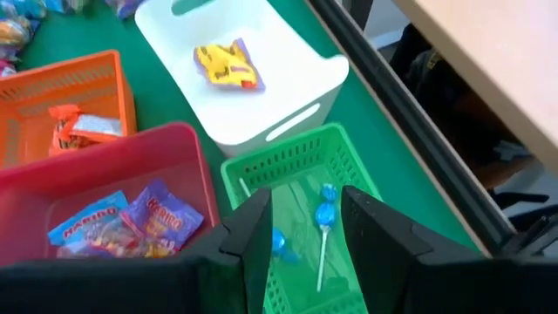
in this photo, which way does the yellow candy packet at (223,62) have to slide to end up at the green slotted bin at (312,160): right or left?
right
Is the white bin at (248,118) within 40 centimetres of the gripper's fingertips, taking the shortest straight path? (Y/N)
Y
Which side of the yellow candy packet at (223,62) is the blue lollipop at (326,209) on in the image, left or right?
right
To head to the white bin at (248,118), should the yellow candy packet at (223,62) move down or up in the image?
down
